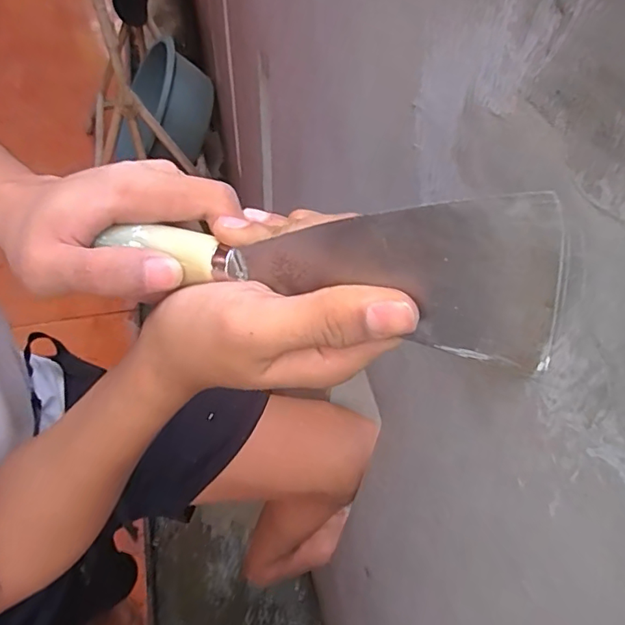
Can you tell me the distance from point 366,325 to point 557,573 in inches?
4.73

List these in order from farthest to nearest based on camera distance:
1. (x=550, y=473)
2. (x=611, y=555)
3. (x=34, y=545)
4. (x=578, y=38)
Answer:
(x=34, y=545) > (x=550, y=473) > (x=611, y=555) > (x=578, y=38)

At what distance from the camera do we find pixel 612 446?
151 millimetres

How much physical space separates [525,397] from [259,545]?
0.72m

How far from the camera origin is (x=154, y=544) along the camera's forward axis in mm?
1382

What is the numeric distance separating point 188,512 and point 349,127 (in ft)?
1.68

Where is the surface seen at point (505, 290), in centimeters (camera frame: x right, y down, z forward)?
(6.1, -0.7, 16.4)

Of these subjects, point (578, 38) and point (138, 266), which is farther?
point (138, 266)

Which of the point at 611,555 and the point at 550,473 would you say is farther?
the point at 550,473

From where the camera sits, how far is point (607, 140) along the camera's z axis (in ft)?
0.44

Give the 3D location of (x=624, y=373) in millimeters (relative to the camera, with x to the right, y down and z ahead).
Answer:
(86, 17, 142)

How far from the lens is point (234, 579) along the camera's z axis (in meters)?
1.33

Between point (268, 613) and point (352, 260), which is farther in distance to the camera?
point (268, 613)

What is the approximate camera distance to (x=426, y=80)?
234mm

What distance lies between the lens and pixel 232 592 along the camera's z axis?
1317mm

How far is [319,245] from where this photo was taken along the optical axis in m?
0.19

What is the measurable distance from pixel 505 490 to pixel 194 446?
15.75 inches

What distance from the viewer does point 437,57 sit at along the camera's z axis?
0.22 meters

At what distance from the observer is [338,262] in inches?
7.34

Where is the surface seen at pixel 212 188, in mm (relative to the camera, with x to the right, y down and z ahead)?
(-42, -52, 214)

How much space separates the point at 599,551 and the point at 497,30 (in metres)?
0.17

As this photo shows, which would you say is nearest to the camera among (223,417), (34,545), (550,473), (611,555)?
(611,555)

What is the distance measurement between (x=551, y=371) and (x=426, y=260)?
5.6 cm
